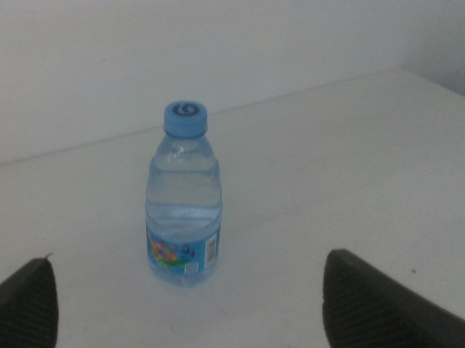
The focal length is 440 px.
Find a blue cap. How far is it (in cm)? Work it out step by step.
Position in the image: (185, 112)
Opposite edges: (164, 119), (206, 119)
Size in the image = 206 - 164 = 42 px
True size ≈ 2.9 cm
Depth = focal length × true size / size in the image = 440 × 2.9 / 42 = 30.4 cm
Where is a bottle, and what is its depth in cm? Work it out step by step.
Position in the image: (185, 191)
Opposite edges: (146, 194), (221, 194)
Size in the image = 221 - 146 = 75 px
True size ≈ 5.8 cm
Depth = focal length × true size / size in the image = 440 × 5.8 / 75 = 34.0 cm
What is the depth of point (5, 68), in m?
0.486
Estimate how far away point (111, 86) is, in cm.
55.4
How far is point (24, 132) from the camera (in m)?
0.541
